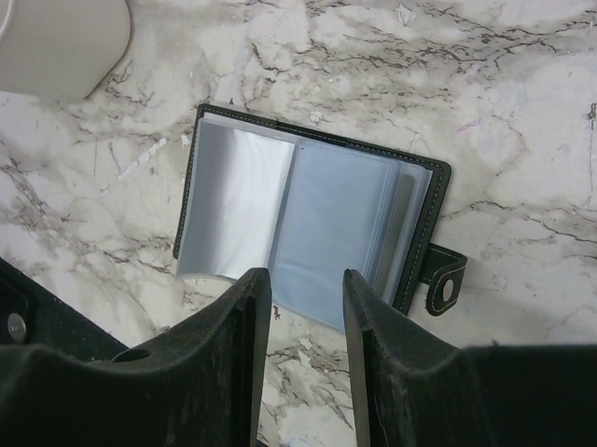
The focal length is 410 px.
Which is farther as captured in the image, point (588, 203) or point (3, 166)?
point (3, 166)

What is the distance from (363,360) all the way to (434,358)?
18 millimetres

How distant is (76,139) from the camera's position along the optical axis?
33.8cm

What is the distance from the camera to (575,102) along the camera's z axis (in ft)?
0.55

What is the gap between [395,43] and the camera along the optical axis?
0.20m

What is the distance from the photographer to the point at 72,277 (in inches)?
14.17

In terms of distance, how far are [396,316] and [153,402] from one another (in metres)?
0.06

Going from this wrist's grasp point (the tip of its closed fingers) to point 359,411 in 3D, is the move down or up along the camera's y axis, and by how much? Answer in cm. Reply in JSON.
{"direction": "down", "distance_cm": 2.2}

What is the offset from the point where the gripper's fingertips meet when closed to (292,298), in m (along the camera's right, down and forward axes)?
(-0.006, 0.023, 0.081)

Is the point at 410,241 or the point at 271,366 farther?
the point at 271,366

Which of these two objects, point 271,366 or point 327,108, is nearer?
point 327,108

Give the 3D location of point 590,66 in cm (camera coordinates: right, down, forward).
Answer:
(12.4, -6.7, 16.3)

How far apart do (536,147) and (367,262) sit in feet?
0.31

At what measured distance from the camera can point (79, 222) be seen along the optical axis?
346mm

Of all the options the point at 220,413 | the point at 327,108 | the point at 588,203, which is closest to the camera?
the point at 220,413

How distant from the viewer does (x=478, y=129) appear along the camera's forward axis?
18.8 centimetres

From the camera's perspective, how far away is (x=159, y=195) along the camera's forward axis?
11.69 inches

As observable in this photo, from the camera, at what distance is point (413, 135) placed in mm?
203

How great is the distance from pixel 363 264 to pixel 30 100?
0.34 m

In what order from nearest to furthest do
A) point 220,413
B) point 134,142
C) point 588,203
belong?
point 220,413
point 588,203
point 134,142

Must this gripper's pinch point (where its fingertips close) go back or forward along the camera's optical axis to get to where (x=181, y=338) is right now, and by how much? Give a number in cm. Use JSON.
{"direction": "back", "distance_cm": 6.5}

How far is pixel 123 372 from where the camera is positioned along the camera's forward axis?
0.04 m

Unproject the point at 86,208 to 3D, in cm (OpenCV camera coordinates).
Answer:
(-17.4, -1.3, 34.1)

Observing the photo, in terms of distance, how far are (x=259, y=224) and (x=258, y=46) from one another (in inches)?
4.23

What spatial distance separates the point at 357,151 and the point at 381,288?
0.07m

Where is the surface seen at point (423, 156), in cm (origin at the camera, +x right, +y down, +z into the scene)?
(6.3, -3.4, 20.1)

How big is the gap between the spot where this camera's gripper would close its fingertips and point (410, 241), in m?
0.07
